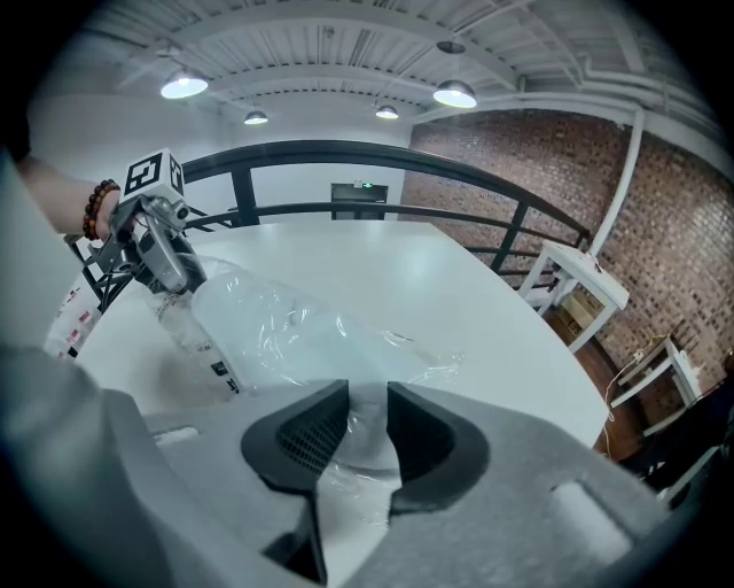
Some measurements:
Between the point at (478, 312) and the point at (310, 169), the object deeper in the scene is the point at (310, 169).
Straight-line distance, the point at (335, 193) to the point at (478, 312): 5.91 meters.
Looking at the point at (335, 193) and the point at (509, 257), the one further back is the point at (335, 193).
The distance from the camera to the point at (494, 155) is 2.08 meters.
